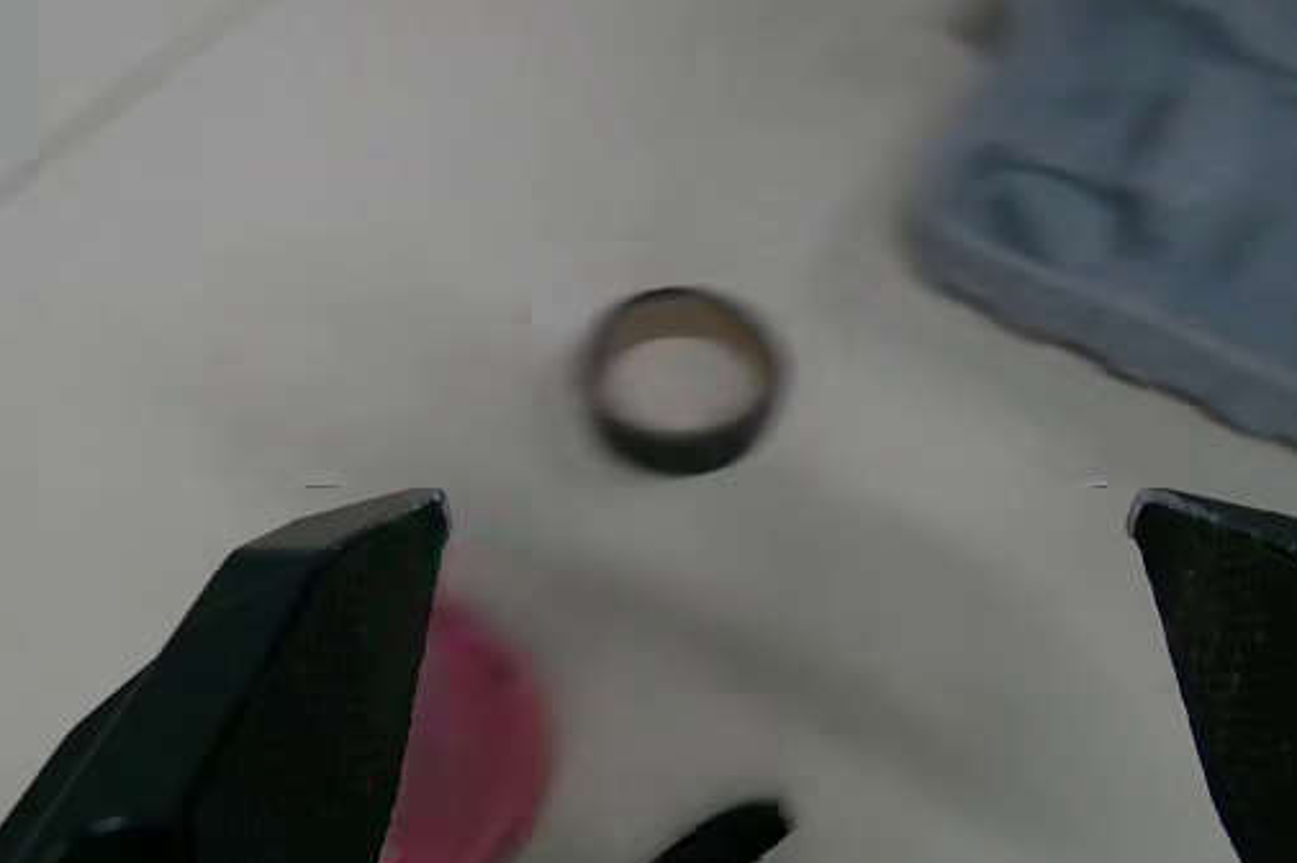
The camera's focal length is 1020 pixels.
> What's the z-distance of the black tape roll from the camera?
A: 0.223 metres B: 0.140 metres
A: 0.223 metres
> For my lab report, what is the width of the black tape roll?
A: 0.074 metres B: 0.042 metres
B: 0.042 metres
